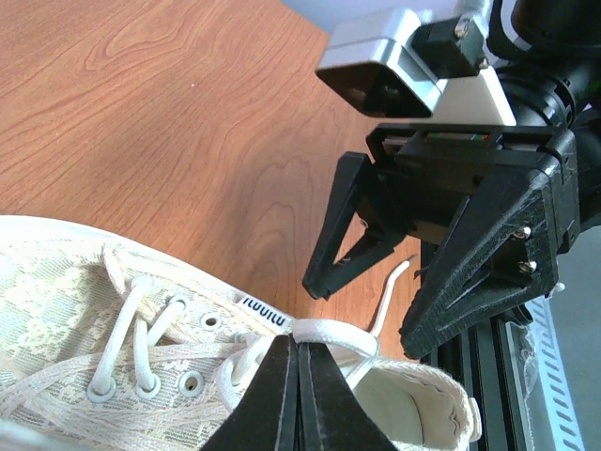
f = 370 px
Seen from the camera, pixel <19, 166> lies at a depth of 209 mm.
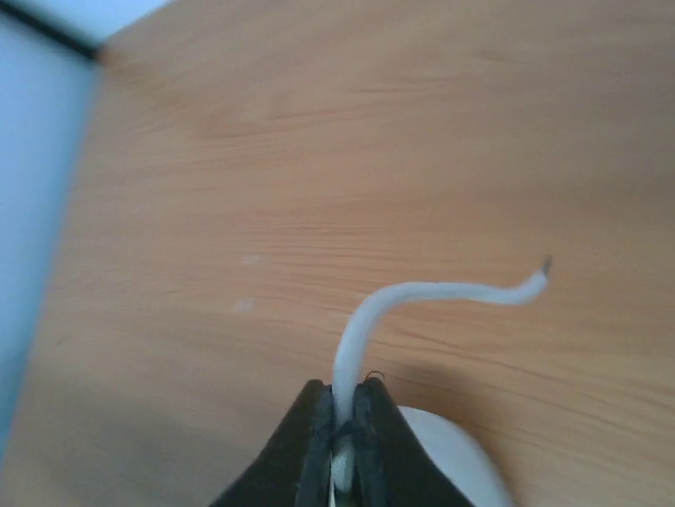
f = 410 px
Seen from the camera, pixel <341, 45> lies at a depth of 355 mm.
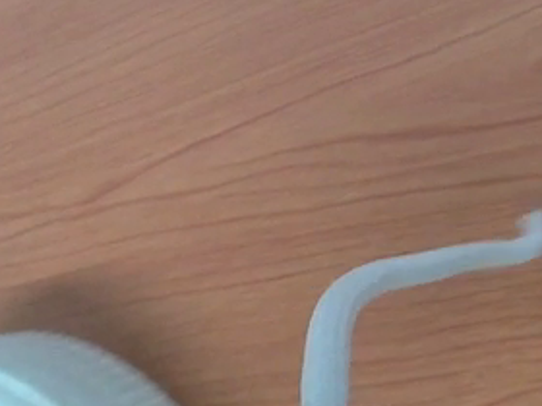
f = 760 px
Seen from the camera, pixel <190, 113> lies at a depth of 272 mm.
